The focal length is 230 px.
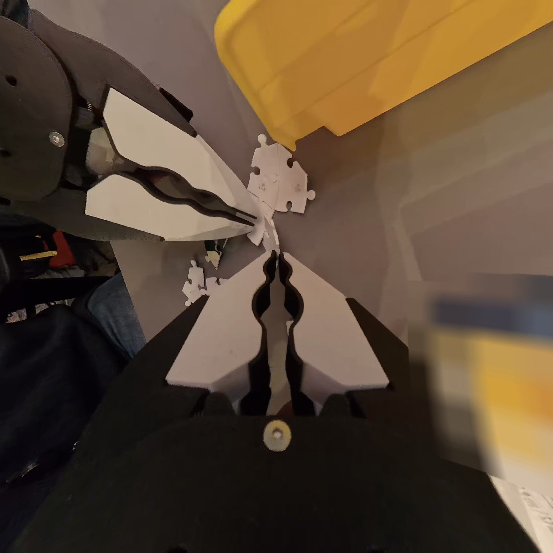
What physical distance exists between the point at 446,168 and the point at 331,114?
0.206 feet

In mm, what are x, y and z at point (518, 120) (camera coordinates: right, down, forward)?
(104, -67, 100)

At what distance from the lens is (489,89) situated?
0.103m

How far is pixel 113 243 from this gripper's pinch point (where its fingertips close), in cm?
23.1

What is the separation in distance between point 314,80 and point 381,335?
89mm

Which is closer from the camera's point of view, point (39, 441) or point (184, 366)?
point (184, 366)

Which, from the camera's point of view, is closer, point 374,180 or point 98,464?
point 98,464

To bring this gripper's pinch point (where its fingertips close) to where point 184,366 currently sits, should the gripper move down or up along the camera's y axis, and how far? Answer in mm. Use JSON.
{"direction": "down", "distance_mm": 41}

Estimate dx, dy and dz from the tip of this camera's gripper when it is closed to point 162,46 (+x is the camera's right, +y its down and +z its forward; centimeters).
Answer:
(-9.5, -17.6, 4.0)

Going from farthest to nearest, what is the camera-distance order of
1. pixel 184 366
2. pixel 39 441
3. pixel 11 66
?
pixel 39 441 > pixel 11 66 > pixel 184 366

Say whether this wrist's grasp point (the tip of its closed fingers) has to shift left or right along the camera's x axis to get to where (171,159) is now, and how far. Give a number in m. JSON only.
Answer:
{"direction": "left", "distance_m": 0.057}

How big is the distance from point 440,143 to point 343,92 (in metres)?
0.059

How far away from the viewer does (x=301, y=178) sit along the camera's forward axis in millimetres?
149

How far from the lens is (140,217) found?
0.133 meters

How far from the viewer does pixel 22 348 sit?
0.269 metres

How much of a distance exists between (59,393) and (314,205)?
33.0cm

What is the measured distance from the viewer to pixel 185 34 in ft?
0.590

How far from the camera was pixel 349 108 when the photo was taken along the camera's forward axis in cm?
10.4

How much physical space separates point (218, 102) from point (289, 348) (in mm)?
190

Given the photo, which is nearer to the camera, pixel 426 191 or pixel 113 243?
pixel 426 191

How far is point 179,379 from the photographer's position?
2.54 inches

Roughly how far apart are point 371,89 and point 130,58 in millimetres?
245

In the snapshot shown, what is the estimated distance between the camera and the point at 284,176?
155 millimetres

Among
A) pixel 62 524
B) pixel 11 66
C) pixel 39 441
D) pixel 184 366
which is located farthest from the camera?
pixel 39 441

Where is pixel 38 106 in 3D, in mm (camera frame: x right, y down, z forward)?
(-106, -76, 103)

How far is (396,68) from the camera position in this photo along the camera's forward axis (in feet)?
0.283

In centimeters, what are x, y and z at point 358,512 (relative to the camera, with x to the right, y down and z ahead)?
(1.4, 4.1, 4.0)
